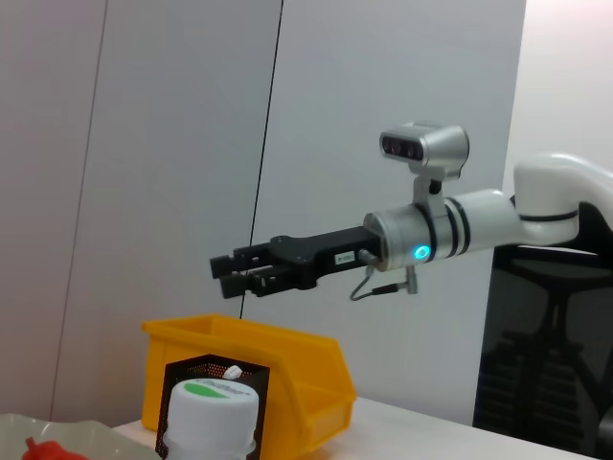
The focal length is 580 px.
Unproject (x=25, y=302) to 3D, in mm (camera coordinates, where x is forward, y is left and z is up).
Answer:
(592, 276, -71)

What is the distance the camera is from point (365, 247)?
19.69 inches

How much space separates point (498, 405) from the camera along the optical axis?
5.473 feet

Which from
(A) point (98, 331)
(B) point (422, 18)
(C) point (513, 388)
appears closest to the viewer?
(A) point (98, 331)

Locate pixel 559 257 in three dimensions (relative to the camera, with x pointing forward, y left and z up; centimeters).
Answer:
(170.7, -75.4, -7.3)

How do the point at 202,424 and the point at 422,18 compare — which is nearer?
the point at 202,424

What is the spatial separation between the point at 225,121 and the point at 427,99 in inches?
12.33

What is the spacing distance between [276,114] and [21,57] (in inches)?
19.43

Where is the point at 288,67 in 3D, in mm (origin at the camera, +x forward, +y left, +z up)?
(994, 19, 280)

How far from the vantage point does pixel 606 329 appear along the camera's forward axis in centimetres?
156.7

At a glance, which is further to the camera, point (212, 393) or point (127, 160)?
point (127, 160)

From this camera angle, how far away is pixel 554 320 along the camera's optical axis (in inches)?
65.65

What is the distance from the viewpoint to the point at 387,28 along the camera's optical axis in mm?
937

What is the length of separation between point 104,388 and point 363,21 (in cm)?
67.4

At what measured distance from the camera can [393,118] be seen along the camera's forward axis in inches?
36.37

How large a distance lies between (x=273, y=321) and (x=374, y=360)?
18.1cm

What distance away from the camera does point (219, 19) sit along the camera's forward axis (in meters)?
0.845

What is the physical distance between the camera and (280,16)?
1.004m

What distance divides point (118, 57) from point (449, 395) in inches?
25.72

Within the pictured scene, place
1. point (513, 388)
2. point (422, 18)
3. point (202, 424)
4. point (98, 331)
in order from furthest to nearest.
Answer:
point (513, 388), point (422, 18), point (98, 331), point (202, 424)

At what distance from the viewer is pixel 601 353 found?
1552 millimetres

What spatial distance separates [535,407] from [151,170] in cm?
131.9
